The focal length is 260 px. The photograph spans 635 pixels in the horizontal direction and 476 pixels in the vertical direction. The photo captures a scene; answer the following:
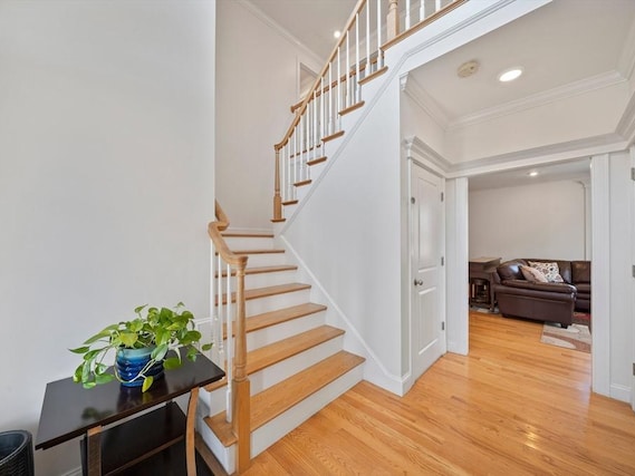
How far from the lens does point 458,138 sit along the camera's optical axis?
9.26 feet

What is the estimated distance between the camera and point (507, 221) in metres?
6.02

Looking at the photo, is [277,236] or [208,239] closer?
[208,239]

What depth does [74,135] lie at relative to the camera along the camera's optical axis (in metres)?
1.24

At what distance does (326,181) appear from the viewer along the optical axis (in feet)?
8.55

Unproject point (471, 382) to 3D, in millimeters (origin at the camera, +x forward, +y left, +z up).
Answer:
(2322, -1294, -1233)

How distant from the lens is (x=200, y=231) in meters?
1.70

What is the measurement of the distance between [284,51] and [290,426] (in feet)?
15.4

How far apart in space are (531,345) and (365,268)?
2.43 meters

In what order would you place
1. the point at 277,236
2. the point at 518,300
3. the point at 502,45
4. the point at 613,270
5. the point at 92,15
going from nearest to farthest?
1. the point at 92,15
2. the point at 502,45
3. the point at 613,270
4. the point at 277,236
5. the point at 518,300

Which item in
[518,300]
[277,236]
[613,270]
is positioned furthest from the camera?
[518,300]

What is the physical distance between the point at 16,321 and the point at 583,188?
769 centimetres

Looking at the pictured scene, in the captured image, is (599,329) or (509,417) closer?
(509,417)

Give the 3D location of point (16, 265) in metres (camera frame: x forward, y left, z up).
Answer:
(1.09, 1.34, -0.12)

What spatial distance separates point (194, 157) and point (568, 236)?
267 inches

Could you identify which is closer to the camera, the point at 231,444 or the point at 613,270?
the point at 231,444

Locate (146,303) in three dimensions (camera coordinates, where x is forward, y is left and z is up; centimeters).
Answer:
(145, 98, -38)

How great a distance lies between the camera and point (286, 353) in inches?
74.0

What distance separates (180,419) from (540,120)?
11.3ft

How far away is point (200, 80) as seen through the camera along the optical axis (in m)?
1.71

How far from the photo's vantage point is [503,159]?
2.58 metres

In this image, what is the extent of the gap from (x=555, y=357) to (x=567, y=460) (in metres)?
1.69

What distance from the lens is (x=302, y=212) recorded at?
9.32ft
